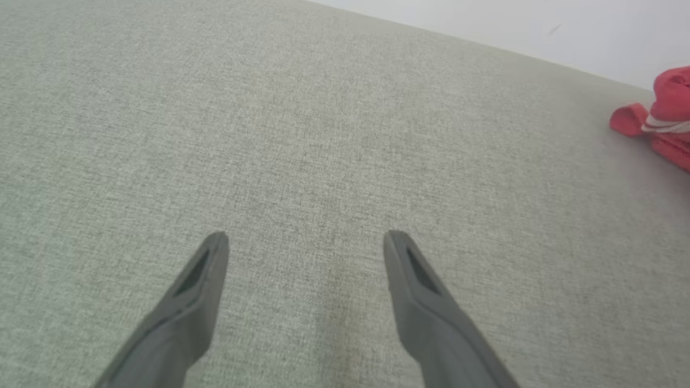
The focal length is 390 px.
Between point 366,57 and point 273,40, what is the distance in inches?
2.75

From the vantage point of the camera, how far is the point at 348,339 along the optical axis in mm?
141

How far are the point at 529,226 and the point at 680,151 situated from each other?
0.525ft

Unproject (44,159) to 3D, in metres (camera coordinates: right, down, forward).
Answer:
(-0.137, -0.017, 0.161)

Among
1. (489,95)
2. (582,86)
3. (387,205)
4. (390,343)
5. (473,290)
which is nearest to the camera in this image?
(390,343)

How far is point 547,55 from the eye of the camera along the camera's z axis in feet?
2.027

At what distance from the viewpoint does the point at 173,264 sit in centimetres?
14.3

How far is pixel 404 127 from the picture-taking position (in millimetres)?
235

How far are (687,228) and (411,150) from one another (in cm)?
16.7

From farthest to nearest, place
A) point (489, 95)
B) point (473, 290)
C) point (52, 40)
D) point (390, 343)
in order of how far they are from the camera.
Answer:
point (489, 95), point (52, 40), point (473, 290), point (390, 343)

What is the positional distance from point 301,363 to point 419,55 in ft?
0.898

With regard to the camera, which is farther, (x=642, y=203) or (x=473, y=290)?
(x=642, y=203)

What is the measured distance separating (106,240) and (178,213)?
0.100 ft

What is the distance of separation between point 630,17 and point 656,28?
42 millimetres

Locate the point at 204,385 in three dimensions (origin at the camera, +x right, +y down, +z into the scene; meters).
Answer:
(-0.048, 0.065, 0.120)

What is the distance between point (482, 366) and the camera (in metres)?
0.069

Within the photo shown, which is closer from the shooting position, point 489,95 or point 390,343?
point 390,343

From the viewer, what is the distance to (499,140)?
0.820 feet

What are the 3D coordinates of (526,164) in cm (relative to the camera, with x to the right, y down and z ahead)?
(10.5, -1.7, 23.7)

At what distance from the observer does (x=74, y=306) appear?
125 mm

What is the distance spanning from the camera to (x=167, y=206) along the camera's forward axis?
16.0 centimetres

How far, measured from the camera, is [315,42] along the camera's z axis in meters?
0.301
